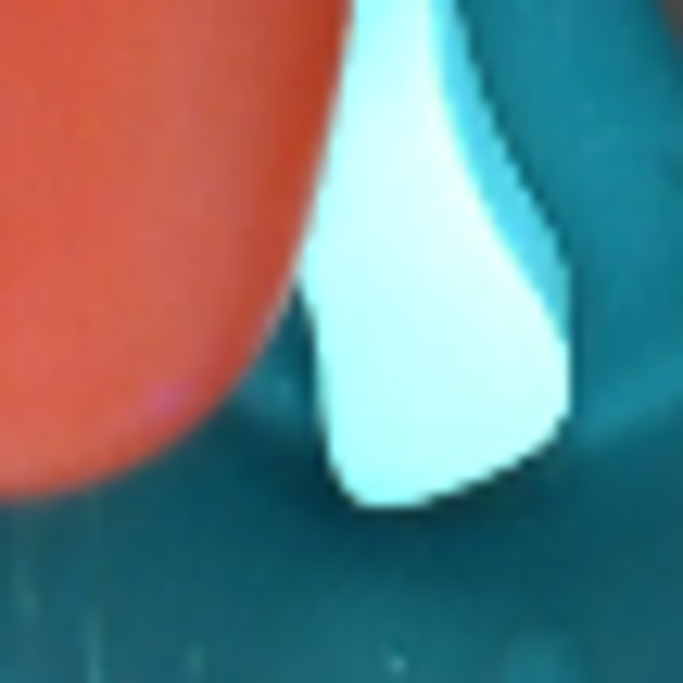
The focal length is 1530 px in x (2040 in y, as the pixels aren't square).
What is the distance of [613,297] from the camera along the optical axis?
7.01 inches

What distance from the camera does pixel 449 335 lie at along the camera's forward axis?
0.17 m

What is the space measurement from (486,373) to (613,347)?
1.8 centimetres

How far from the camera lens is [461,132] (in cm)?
16.6

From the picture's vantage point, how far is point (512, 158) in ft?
0.59

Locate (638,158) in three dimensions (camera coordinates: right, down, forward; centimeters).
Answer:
(3.4, -1.6, 17.7)

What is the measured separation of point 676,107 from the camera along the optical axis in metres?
0.18

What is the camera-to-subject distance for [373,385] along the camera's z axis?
0.561ft

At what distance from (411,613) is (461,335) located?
23 millimetres

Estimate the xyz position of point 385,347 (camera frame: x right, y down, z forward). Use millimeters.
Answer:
(5, 1, 170)

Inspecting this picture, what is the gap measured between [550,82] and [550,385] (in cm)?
2.8

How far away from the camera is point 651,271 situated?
17.7 cm

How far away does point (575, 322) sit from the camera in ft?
0.59

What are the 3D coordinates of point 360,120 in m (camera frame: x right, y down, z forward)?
(0.002, -0.018, 0.163)

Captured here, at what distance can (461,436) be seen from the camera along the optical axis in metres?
0.17

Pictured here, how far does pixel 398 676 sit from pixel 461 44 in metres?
0.05
